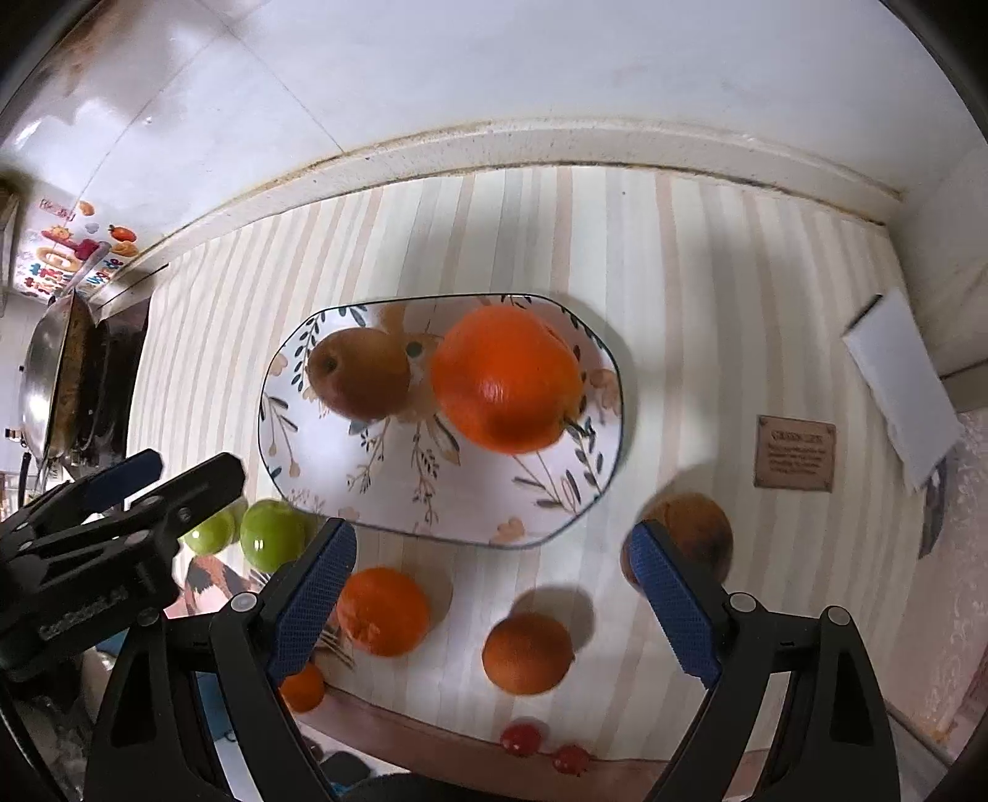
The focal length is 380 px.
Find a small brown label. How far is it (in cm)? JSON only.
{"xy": [794, 455], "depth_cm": 20.3}
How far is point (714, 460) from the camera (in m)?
0.219
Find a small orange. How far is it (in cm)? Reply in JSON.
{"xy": [506, 377], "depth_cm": 17.8}
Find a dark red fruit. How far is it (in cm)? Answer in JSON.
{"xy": [523, 739], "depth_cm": 20.3}
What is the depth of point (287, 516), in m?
0.260
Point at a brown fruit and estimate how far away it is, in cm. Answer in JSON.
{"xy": [358, 371], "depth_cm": 21.7}
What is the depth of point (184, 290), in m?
0.396
